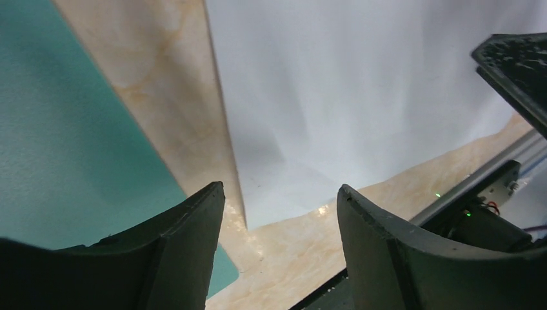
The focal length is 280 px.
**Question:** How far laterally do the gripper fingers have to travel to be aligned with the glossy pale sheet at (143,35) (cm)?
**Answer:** About 5.7cm to the left, I think.

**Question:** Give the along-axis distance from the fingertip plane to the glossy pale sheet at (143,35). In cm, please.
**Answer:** About 3.3cm, forward only.

